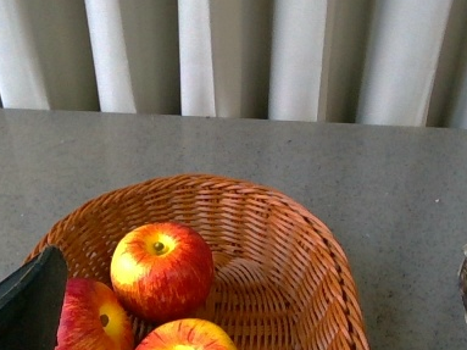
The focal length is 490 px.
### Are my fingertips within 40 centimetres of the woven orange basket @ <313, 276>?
yes

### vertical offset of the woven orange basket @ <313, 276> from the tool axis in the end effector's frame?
18.4 centimetres down

